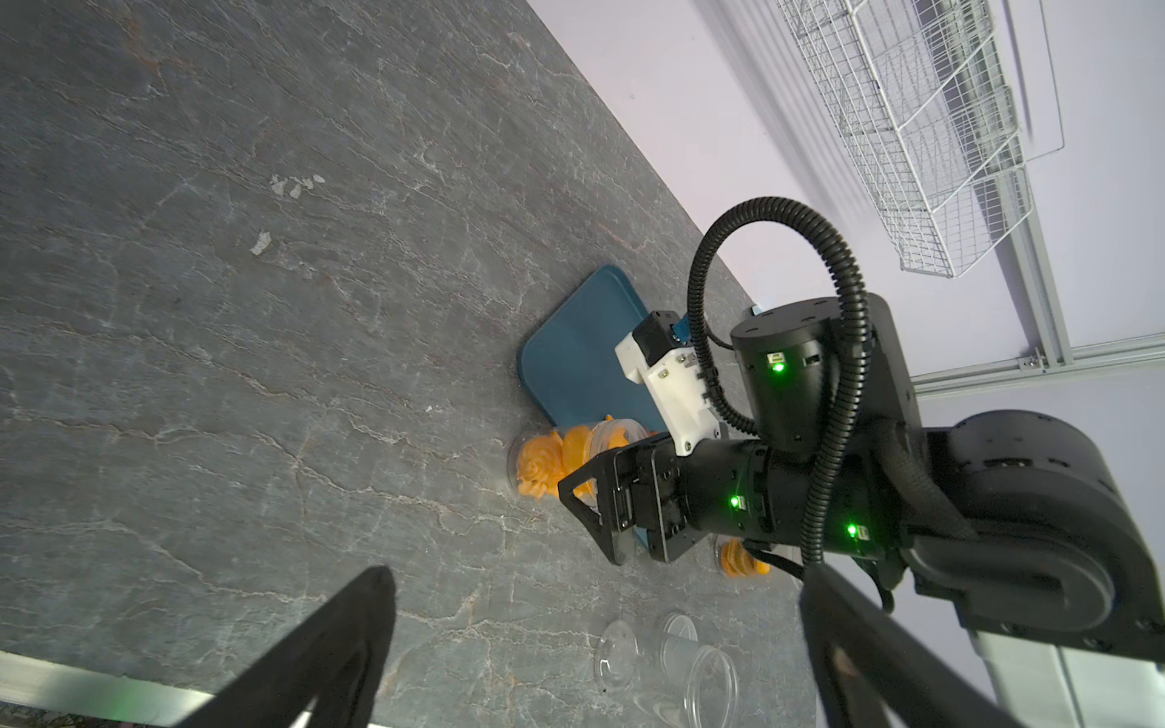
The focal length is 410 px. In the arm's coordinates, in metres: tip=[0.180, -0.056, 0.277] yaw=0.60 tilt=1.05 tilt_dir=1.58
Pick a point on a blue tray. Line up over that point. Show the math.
Blue tray: at (576, 383)
Going straight down, the gripper lands at: (318, 539)
Gap right in the picture ≈ 0.220 m
Gap up in the picture ≈ 0.140 m
Picture right, in the arm's axes = (cos(yaw), sin(yaw)) = (cos(0.60), sin(0.60)) = (0.825, 0.565)
Picture up, in the arm's axes = (-sin(yaw), cos(yaw)) = (-0.565, 0.825)
Move = gap right · picture right + gap up · picture up = 0.220 · (0.825, 0.565) + 0.140 · (-0.565, 0.825) = (0.102, 0.240) m
New position = tip + move = (0.180, -0.056) + (0.102, 0.240) = (0.282, 0.184) m
Distance to move = √(0.102² + 0.240²) = 0.261 m
Lined up before moving (within 0.02 m)? 0.261 ≥ 0.02, so no
